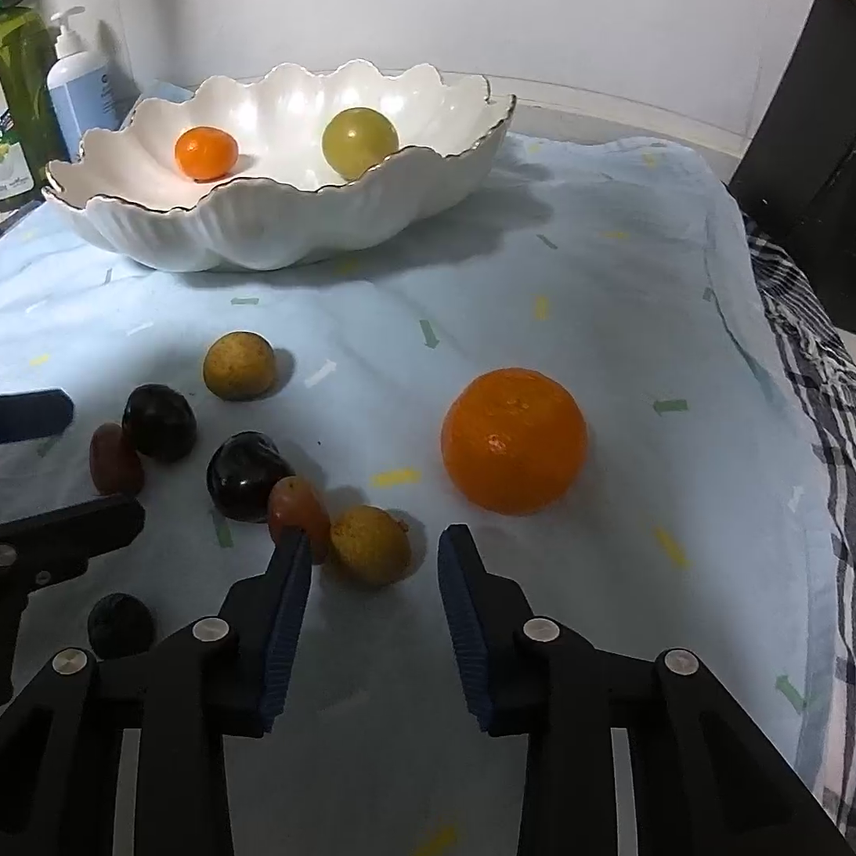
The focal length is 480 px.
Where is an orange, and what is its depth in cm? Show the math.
Position in the image: (513, 432)
Endpoints: (470, 500), (555, 382)
Apparent size = sqrt((555 - 470)^2 + (500 - 382)^2) = 145 px
Physical size ≈ 4.2 cm
Depth = focal length * physical size / apparent size = 480 * 4.2 / 145 = 13.9 cm
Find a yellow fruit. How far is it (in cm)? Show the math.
Position in the image: (369, 542)
Endpoints: (341, 514), (403, 576)
Apparent size = sqrt((403 - 341)^2 + (576 - 514)^2) = 88 px
Physical size ≈ 2.4 cm
Depth = focal length * physical size / apparent size = 480 * 2.4 / 88 = 13.1 cm
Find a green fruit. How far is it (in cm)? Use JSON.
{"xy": [360, 135], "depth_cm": 25.3}
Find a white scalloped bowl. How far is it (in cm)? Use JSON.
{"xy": [282, 210], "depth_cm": 16.6}
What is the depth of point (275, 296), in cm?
21.7
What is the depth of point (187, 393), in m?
0.18
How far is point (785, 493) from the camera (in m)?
0.13
